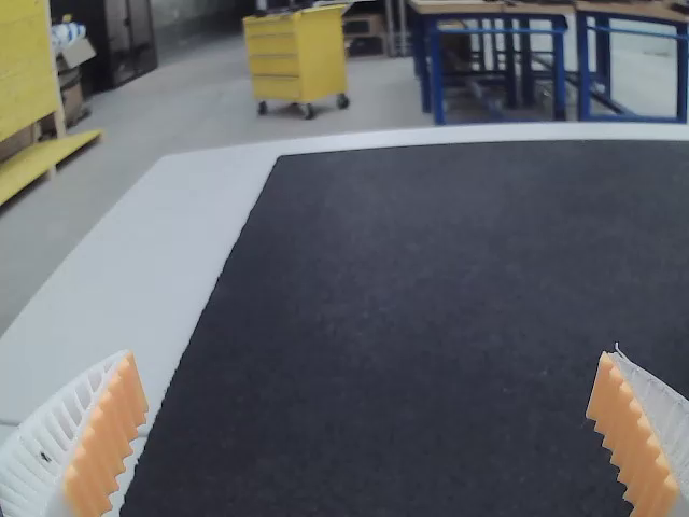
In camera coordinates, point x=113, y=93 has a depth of 6774 mm.
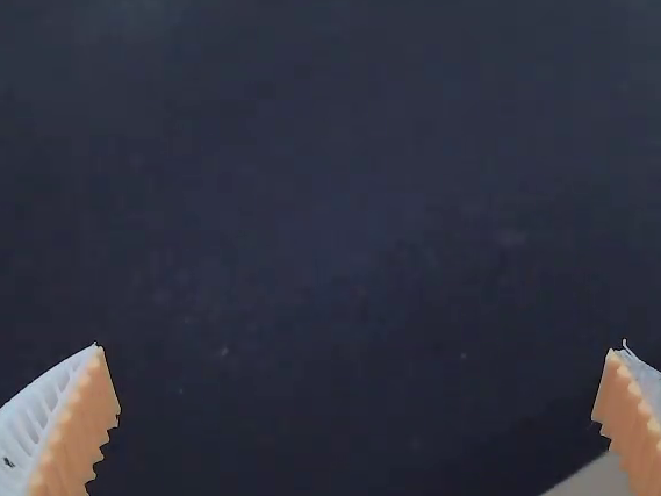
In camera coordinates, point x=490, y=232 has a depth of 386 mm.
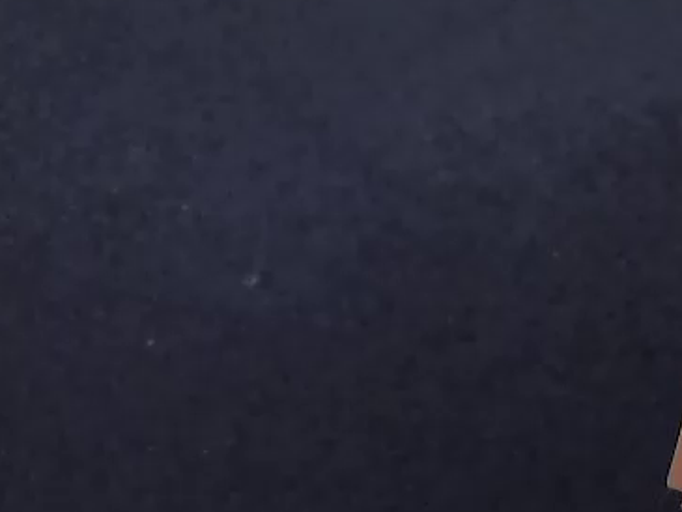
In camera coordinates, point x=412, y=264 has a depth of 320 mm.
